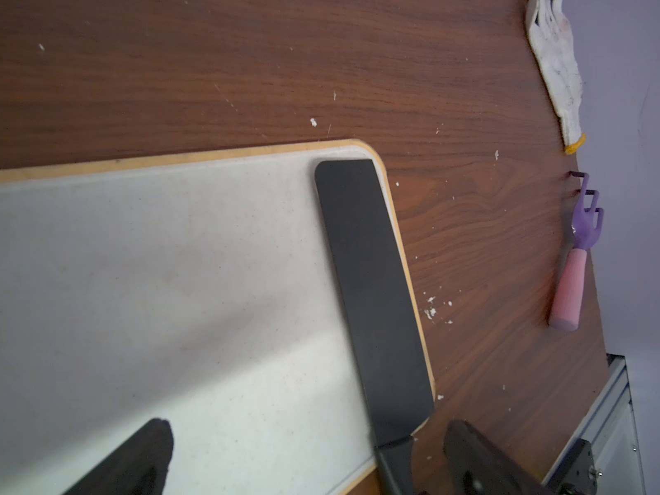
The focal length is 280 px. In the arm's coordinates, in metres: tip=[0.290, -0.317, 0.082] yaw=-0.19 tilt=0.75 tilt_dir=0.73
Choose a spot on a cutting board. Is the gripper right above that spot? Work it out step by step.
Cutting board: pixel (123, 293)
Where the gripper would land: (251, 374)
Offset right in the image ≈ -0.059 m
Offset up in the image ≈ 0.041 m
Image right, in the arm's axes = (cos(yaw), sin(yaw)) = (cos(-0.19), sin(-0.19)) = (0.982, -0.189)
Image up, in the arm's axes = (-sin(yaw), cos(yaw)) = (0.189, 0.982)
Move = offset right × image right + offset up × image up = -0.059 × (0.982, -0.189) + 0.041 × (0.189, 0.982) = (-0.050, 0.051) m
New position = tip + move = (0.290, -0.317) + (-0.050, 0.051) = (0.240, -0.266) m
Distance to move = √((-0.050)² + 0.051²) = 0.071 m
Lined up (within 0.02 m)? 0.071 ≥ 0.02, so no
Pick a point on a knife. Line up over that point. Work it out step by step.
Knife: pixel (363, 236)
Where the gripper would land: (251, 374)
Offset right in the image ≈ 0.077 m
Offset up in the image ≈ 0.076 m
Image right, in the arm's axes = (cos(yaw), sin(yaw)) = (cos(-0.19), sin(-0.19)) = (0.982, -0.189)
Image up, in the arm's axes = (-sin(yaw), cos(yaw)) = (0.189, 0.982)
Move = offset right × image right + offset up × image up = 0.077 × (0.982, -0.189) + 0.076 × (0.189, 0.982) = (0.090, 0.060) m
New position = tip + move = (0.290, -0.317) + (0.090, 0.060) = (0.380, -0.257) m
Distance to move = √(0.090² + 0.060²) = 0.108 m
Already lined up (within 0.02 m)? 0.108 ≥ 0.02, so no
